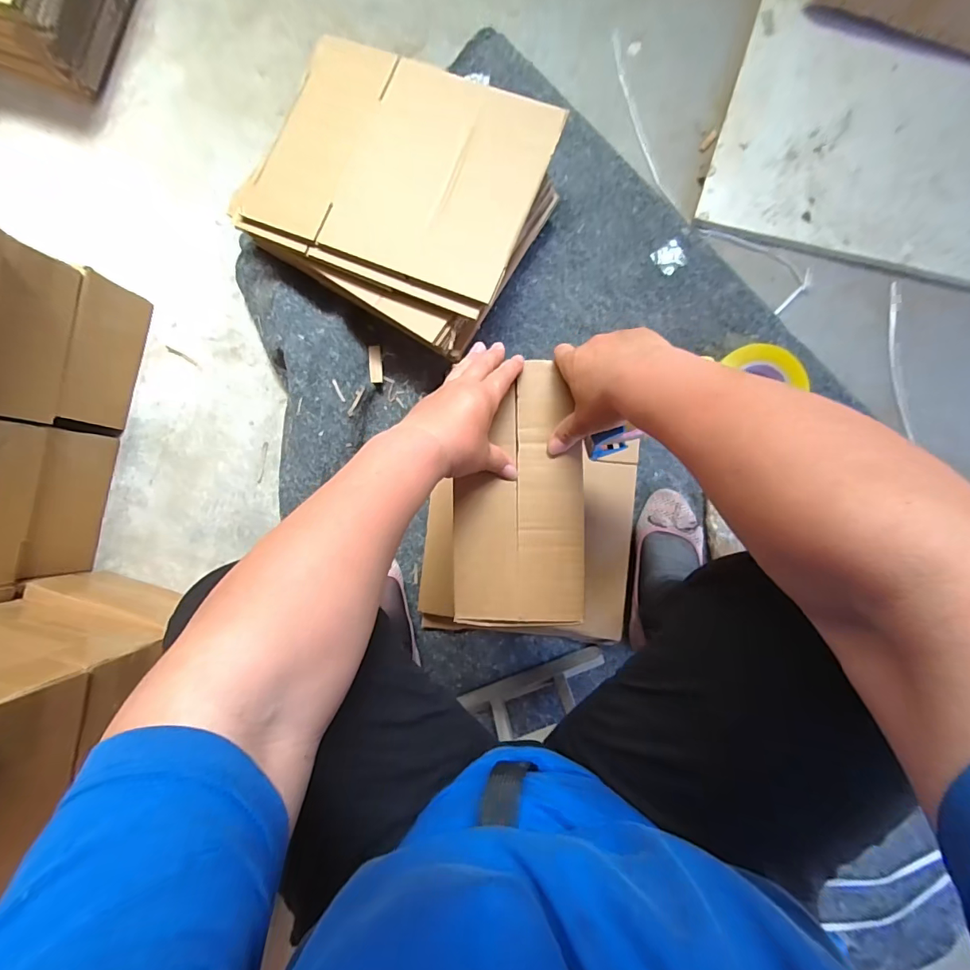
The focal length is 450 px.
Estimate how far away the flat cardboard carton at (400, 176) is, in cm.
61.1
